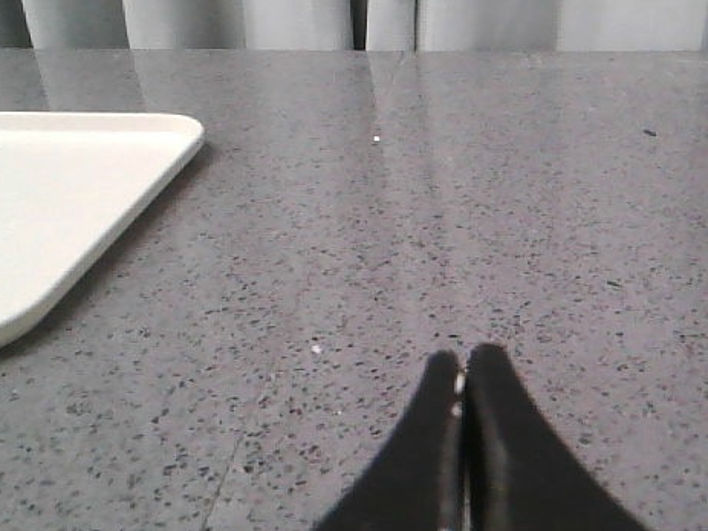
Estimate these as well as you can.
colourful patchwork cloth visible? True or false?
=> False.
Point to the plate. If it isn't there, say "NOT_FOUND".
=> <55, 195>
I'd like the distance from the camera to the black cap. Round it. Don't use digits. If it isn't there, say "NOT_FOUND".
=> NOT_FOUND
